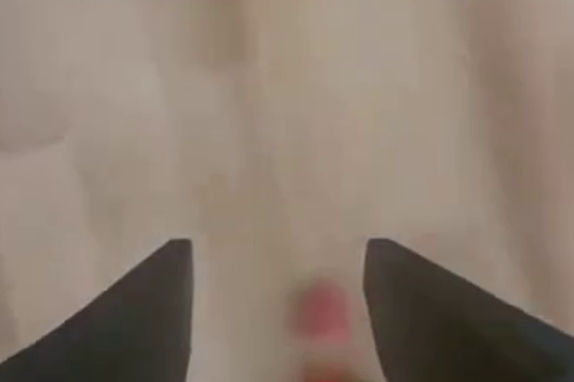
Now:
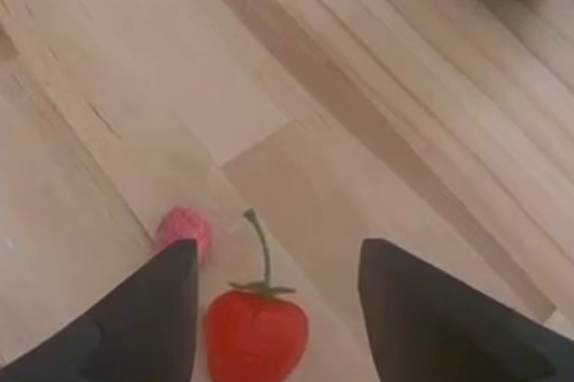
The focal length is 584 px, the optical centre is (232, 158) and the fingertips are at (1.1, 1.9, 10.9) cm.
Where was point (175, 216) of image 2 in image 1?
[324, 288]
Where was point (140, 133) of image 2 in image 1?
[333, 197]
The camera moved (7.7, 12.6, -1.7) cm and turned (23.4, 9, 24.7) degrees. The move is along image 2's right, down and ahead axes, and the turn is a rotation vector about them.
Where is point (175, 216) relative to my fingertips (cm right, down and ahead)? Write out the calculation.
Match in image 1: (324, 288)
Lens distortion: small
With the camera's turn undone = (324, 288) rotated by (-23.4, -9, -24.7) degrees = (351, 523)
Disparity in y = 523 - 216 = 307 px
Pixels from centre = 523 - 158 = 365 px
Depth = (focal length × move down - pixels from centre × move ahead) / disparity = (584 × 12.6 - 365 × (-1.7)) / 307 = (7358.4 - (-620.5)) / 307 = 7978.9 / 307 = 26.0 cm
Right of the camera = (x - centre x) × depth / focal length = (175 - 232) × 26.0 / 584 = -2.5 cm
Down from the camera = (y - centre y) × depth / focal length = (216 - 158) × 26.0 / 584 = 2.6 cm
Offset = (right, down, depth) - fingertips = (-2.5, 2.6, 26.0) - (1.1, 1.9, 10.9) = (-3.6, 0.7, 15.1) cm
If I closed now, would that point be between the fingertips? no
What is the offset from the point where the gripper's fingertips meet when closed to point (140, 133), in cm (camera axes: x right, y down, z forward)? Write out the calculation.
Match in image 1: (333, 197)
Lens distortion: small
With the camera's turn undone = (333, 197) rotated by (-23.4, -9, -24.7) degrees = (309, 415)
Disparity in y = 415 - 133 = 282 px
Pixels from centre = 415 - 158 = 257 px
Depth = (focal length × move down - pixels from centre × move ahead) / disparity = (584 × 12.6 - 257 × (-1.7)) / 282 = (7358.4 - (-436.9)) / 282 = 7795.3 / 282 = 27.6 cm
Right of the camera = (x - centre x) × depth / focal length = (140 - 232) × 27.6 / 584 = -4.3 cm
Down from the camera = (y - centre y) × depth / focal length = (133 - 158) × 27.6 / 584 = -1.2 cm
Offset = (right, down, depth) - fingertips = (-4.3, -1.2, 27.6) - (1.1, 1.9, 10.9) = (-5.4, -3.1, 16.7) cm
If I closed now, would that point be between the fingertips? no
